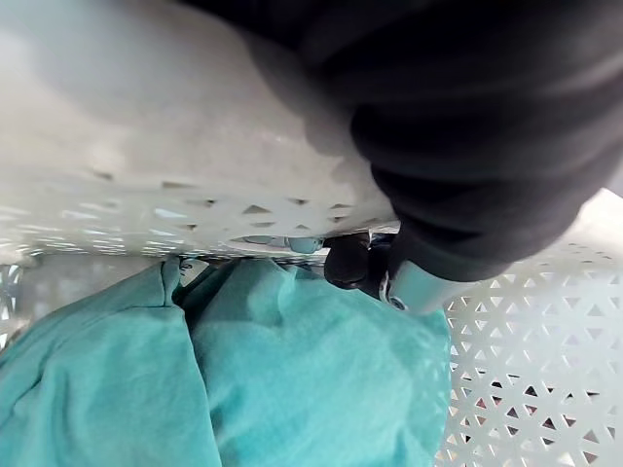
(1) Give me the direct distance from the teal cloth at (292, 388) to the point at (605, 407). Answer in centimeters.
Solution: 16.7 cm
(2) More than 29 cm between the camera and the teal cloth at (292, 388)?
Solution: No
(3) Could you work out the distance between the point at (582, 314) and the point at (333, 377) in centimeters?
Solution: 15.1 cm
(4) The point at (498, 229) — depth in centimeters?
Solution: 6.2 cm
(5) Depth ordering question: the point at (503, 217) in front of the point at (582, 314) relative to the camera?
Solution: Yes
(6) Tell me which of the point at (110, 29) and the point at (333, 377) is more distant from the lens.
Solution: The point at (333, 377)
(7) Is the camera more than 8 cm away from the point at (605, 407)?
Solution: Yes
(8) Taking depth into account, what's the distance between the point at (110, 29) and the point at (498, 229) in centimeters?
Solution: 7.5 cm
